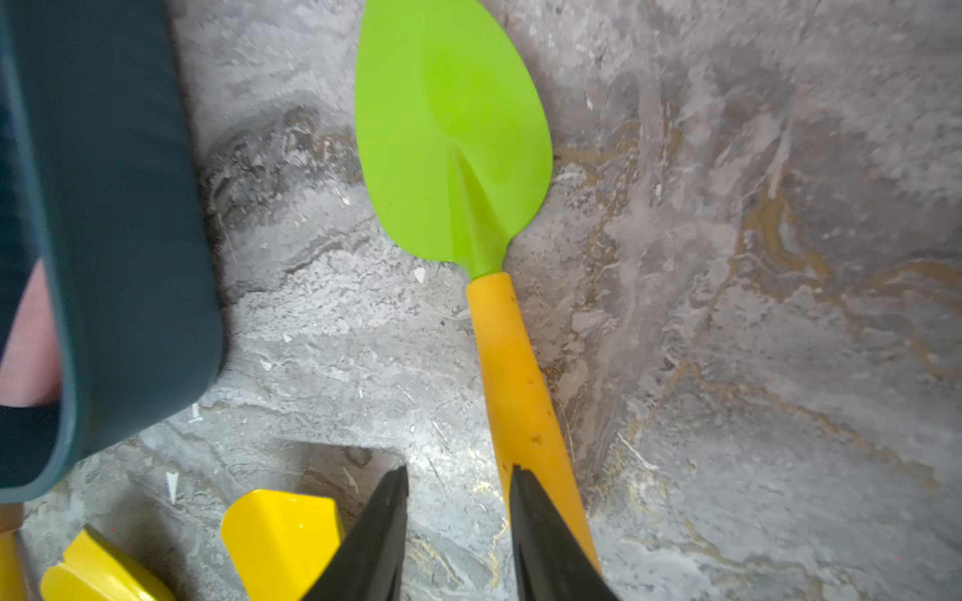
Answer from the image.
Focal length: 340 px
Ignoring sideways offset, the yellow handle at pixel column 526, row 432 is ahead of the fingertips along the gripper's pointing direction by 1.5 centimetres.
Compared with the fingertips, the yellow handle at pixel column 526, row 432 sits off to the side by 2.0 centimetres to the right.
